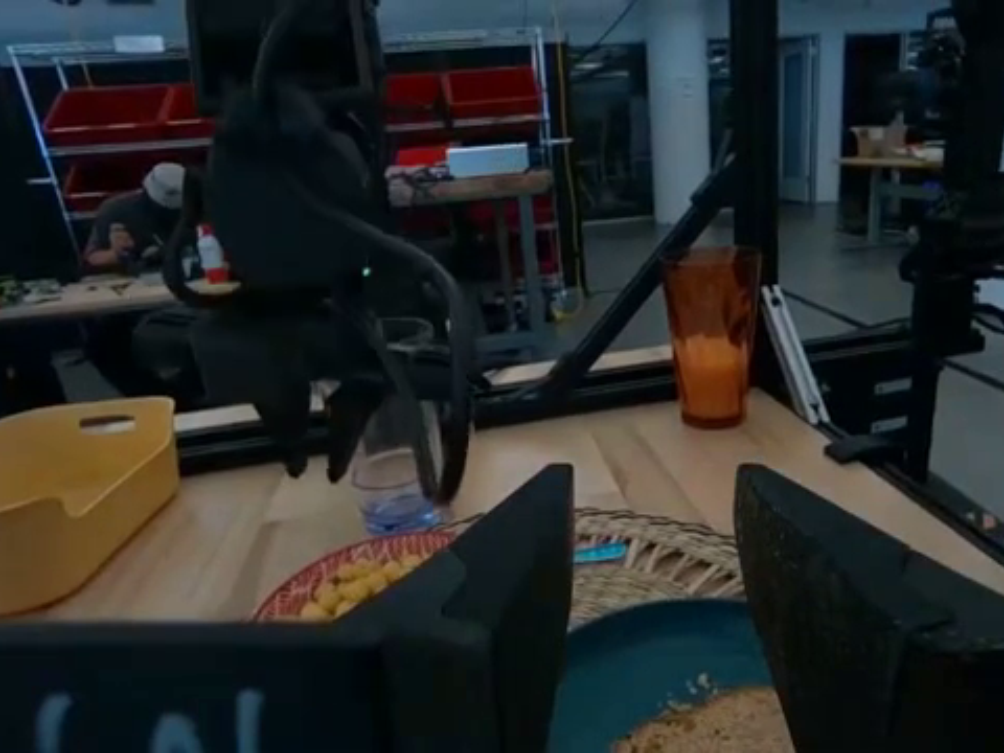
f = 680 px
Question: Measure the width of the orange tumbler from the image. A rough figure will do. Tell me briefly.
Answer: Looks like 7 centimetres.

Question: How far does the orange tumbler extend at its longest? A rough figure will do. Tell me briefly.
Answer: Estimated 17 centimetres.

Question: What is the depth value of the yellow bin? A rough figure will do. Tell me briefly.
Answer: Roughly 58 centimetres.

